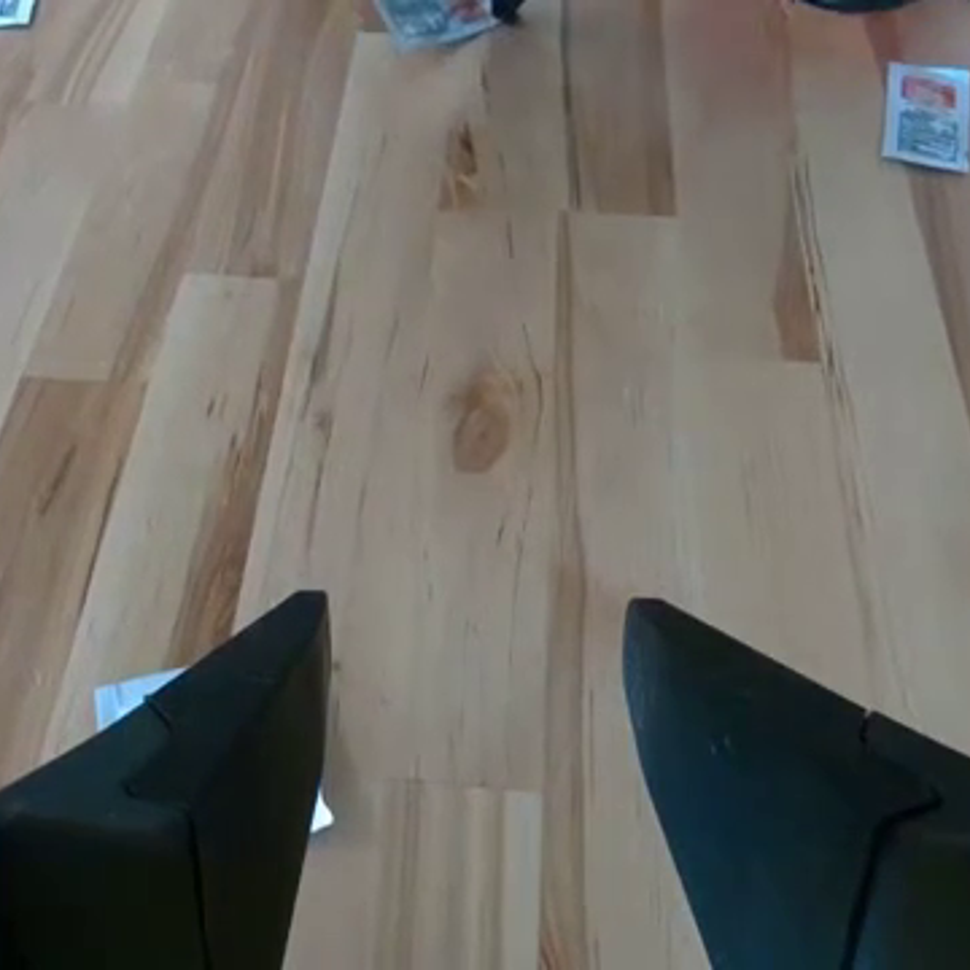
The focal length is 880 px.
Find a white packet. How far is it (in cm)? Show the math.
Location: (925, 90)
Opposite edges: (887, 114), (968, 120)
Apparent span = sqrt((968 - 887)^2 + (120 - 114)^2) = 81 px
Actual span ≈ 3.2 cm
Depth = focal length * actual span / apparent span = 880 * 3.2 / 81 = 34.8 cm
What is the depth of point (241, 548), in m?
0.26
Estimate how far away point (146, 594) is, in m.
0.25
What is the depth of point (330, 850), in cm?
21.8
